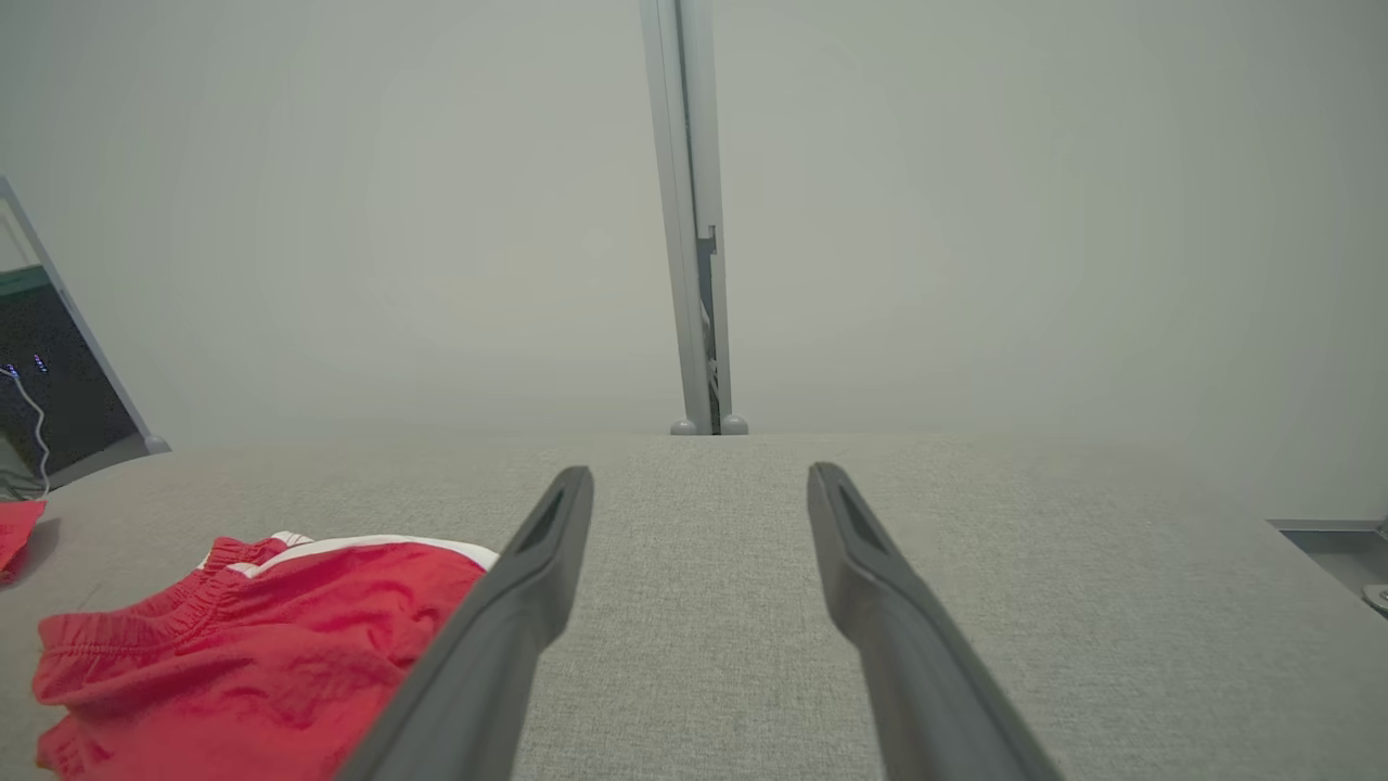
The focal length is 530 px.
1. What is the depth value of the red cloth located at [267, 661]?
about 21.1 centimetres
